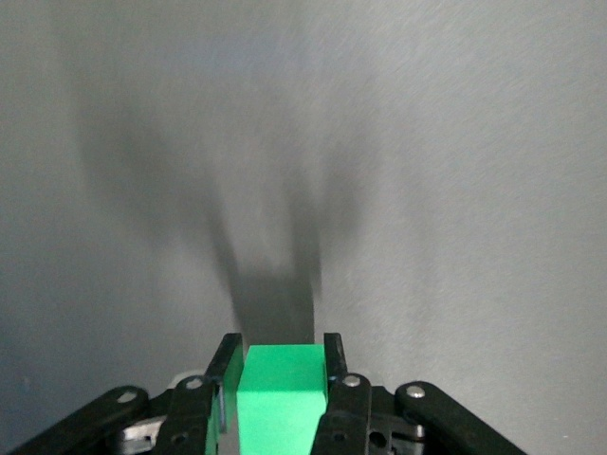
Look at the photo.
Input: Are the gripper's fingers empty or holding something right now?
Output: Holding something
Input: checking depth order, the point at (391, 408) or the point at (432, 374) nearer the camera?
Output: The point at (391, 408)
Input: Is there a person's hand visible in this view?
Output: No, there is no hand in view.
Input: Looking at this photo, what's the depth of the green cube at pixel (281, 397)? Roughly is fine.
Output: 13 cm
Input: camera to the point at (526, 164) distance pls
Roughly is fine.
Output: 16 cm
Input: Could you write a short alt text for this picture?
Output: A black robotic gripper holds a bright green block over a plain grey surface marked by soft shadows.
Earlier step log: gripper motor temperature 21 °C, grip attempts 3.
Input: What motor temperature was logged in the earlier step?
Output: The logged gripper motor temperature was 21 °C.
